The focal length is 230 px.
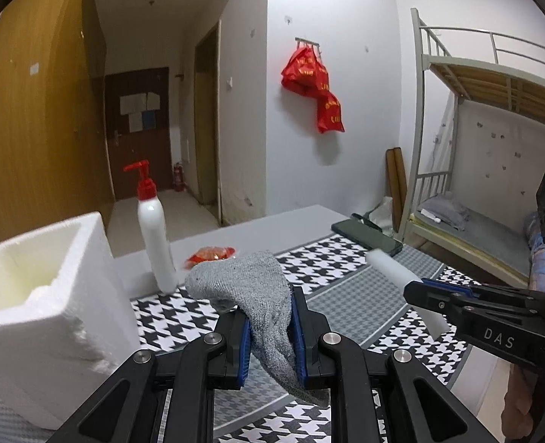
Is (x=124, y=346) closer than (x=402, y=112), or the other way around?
(x=124, y=346)

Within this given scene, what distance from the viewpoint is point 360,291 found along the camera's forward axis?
1.111 ft

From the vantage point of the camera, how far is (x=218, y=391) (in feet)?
0.618

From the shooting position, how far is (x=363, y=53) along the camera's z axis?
146.2cm

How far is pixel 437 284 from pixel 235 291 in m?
0.158

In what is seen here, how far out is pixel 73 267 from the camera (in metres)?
0.116

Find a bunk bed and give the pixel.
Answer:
[481,236]

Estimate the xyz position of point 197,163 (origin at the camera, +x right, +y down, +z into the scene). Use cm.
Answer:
(-90.4, -70.6, 267.0)

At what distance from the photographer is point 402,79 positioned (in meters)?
1.822

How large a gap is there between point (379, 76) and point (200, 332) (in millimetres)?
2263

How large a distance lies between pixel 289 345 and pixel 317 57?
66.10 inches

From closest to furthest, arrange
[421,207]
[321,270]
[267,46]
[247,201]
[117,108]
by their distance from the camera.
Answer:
[321,270] → [267,46] → [421,207] → [247,201] → [117,108]

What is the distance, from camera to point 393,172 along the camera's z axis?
2086 millimetres

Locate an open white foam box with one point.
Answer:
(42, 303)

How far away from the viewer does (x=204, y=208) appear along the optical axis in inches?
108.48

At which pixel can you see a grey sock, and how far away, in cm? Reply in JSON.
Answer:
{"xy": [254, 284], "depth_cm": 10.5}

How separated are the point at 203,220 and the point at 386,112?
85.07 inches

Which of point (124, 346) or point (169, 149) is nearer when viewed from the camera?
point (124, 346)

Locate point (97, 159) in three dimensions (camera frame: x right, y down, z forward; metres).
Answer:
(-2.042, -0.759, 2.111)

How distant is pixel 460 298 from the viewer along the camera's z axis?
10.8 cm
